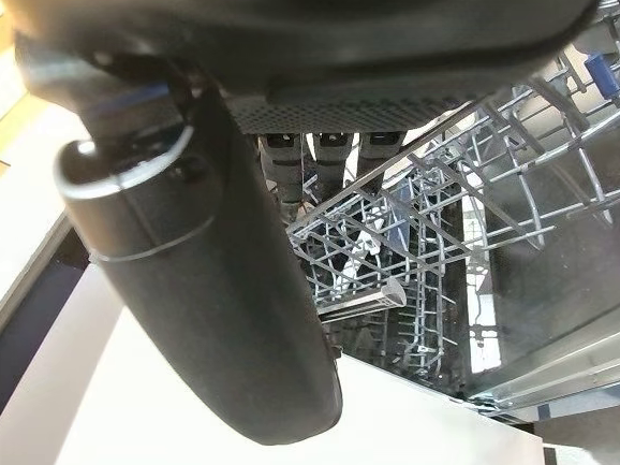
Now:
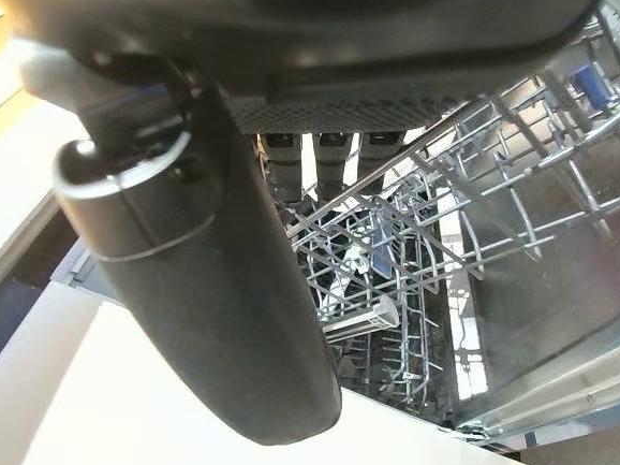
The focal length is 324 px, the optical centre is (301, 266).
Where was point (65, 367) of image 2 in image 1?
[105, 343]
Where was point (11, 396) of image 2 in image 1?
[60, 369]
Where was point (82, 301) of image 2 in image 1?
hidden
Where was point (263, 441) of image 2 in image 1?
on the gripper
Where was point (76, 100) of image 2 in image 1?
on the gripper
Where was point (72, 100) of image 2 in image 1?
on the gripper
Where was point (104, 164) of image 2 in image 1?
on the gripper
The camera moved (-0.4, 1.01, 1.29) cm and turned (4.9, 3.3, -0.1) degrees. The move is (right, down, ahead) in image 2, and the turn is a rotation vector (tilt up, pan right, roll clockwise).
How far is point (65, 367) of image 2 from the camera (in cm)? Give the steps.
Match in image 1: (105, 343)
Lens distortion: small
Corrected for the turn = (105, 343) rotated by (-4.9, -3.3, 0.1) degrees = (73, 376)
Parallax in y = 376 - 367 = 9 px, too small to triangulate
Depth ≈ 21.6 cm
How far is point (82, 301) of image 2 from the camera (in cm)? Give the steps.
Match in image 1: hidden, so can't triangulate
Depth ≈ 23.8 cm
